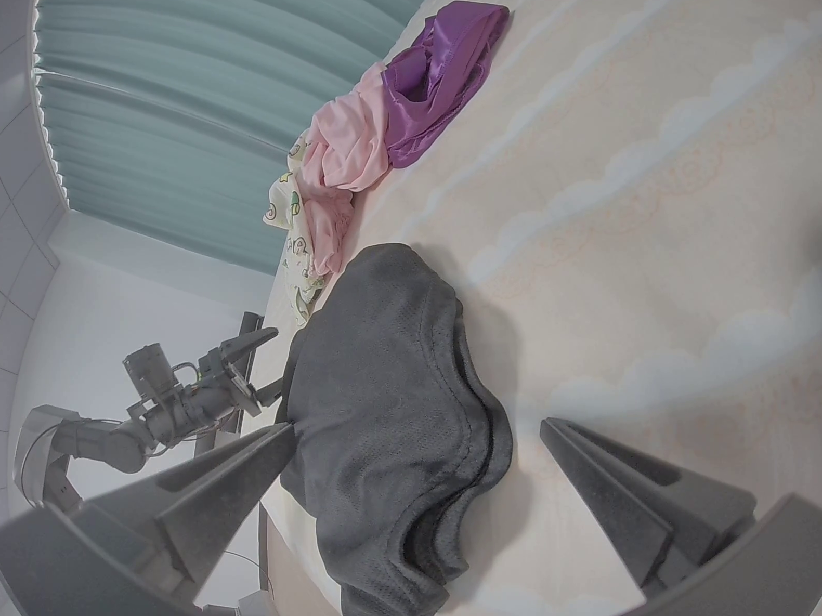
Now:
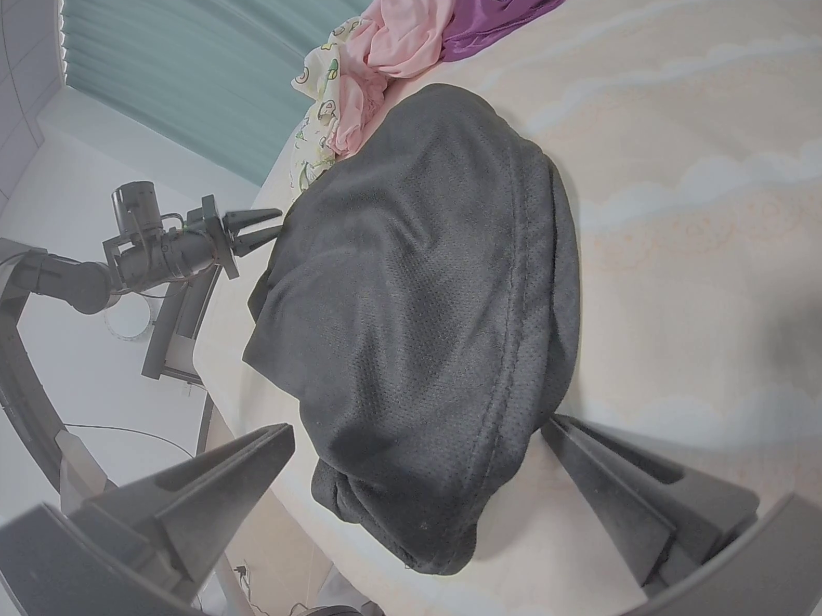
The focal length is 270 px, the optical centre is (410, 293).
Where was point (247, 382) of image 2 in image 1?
[291, 507]
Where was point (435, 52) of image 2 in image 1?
[383, 160]
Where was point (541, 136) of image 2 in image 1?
[481, 298]
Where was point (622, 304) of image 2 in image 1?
[553, 519]
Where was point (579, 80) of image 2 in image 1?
[513, 207]
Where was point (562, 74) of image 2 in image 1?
[495, 197]
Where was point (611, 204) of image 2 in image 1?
[548, 406]
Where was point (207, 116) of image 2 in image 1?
[211, 222]
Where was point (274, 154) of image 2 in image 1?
[281, 244]
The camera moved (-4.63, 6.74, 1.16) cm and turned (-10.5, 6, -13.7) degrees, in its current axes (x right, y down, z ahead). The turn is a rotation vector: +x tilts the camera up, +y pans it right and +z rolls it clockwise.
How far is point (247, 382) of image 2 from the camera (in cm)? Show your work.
Same point in image 1: (291, 507)
Lens distortion: too large to triangulate
Depth by eye ≈ 30.7 cm
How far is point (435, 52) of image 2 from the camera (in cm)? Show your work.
Same point in image 1: (383, 160)
Lens distortion: too large to triangulate
Depth by eye ≈ 24.6 cm
